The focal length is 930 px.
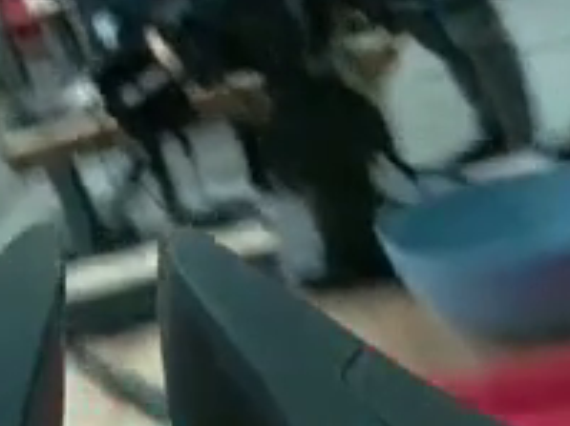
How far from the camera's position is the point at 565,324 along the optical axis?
61.6 cm

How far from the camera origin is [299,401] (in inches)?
2.75

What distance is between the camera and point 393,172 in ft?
2.608

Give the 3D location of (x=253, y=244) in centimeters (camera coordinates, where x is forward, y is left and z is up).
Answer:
(88.4, 3.2, -2.8)

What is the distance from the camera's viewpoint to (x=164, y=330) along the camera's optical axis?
9.9 cm

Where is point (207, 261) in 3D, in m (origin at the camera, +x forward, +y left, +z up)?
(0.096, 0.008, -0.005)

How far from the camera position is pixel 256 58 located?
586mm

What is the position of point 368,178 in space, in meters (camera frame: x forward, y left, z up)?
(0.776, -0.061, 0.029)

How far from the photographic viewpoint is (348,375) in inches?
2.92

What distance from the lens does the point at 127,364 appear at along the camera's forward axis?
73.6cm

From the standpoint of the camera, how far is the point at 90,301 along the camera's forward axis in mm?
841

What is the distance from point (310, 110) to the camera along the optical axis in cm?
73.0
